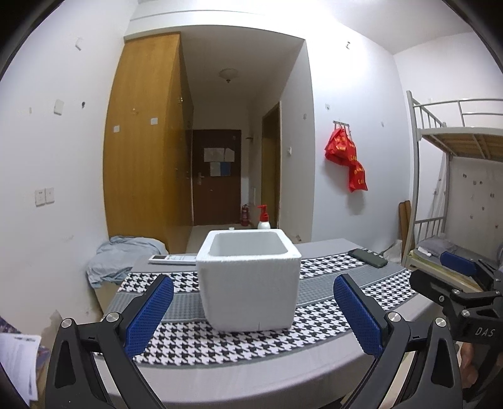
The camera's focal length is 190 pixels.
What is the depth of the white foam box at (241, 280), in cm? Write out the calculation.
Real span ≈ 16.9 cm
Opposite edges: (198, 281), (299, 279)
Span in pixels = √((299 - 198)² + (281 - 279)²) = 101 px
Depth = focal length × real span / span in pixels = 190 × 16.9 / 101 = 31.8 cm
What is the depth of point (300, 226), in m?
1.91
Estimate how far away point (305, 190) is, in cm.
178.9
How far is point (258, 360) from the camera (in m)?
0.26
